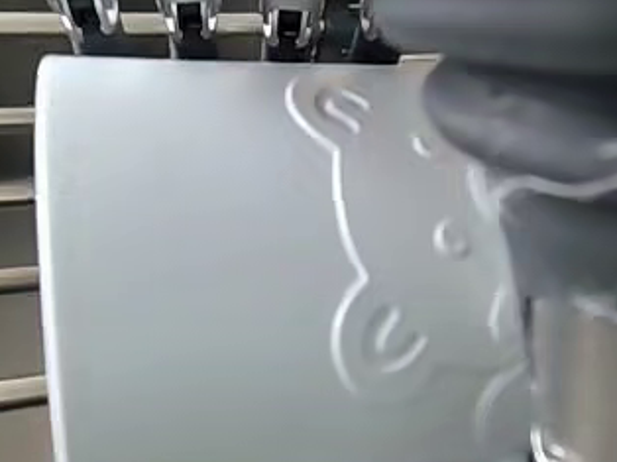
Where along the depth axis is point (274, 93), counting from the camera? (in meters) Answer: The camera is 0.094 meters from point (274, 93).
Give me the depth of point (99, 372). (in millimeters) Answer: The camera is 70 millimeters from point (99, 372).
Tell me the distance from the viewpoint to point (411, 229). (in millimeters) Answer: Approximately 86 millimeters.
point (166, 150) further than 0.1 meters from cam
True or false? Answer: False
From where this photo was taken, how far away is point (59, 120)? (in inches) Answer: I'd say 3.4 inches.
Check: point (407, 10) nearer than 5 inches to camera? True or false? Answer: True
